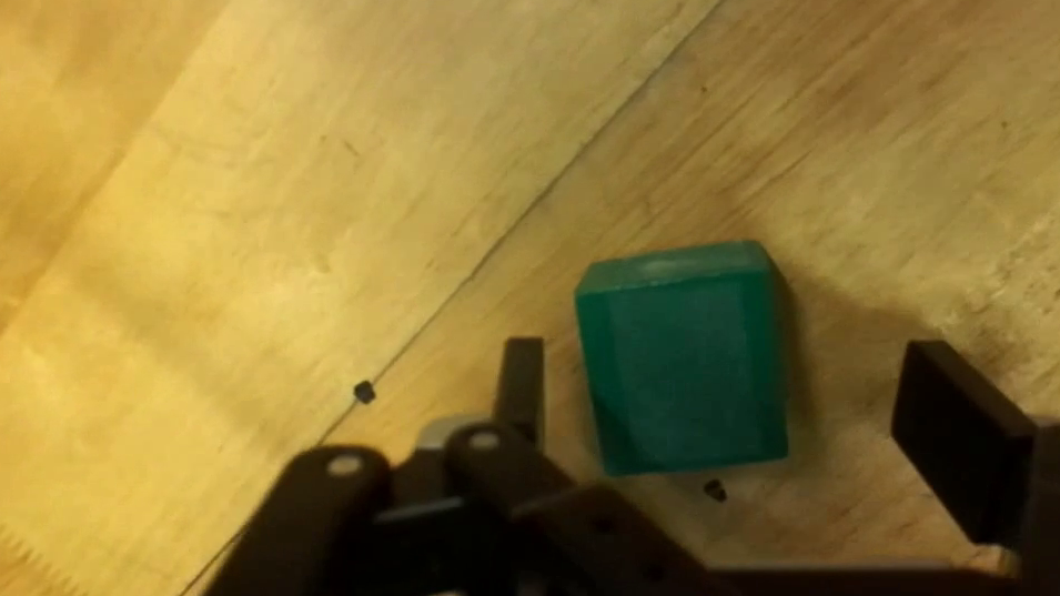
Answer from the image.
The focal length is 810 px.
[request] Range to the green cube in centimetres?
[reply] 14.6
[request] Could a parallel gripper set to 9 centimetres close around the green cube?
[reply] yes
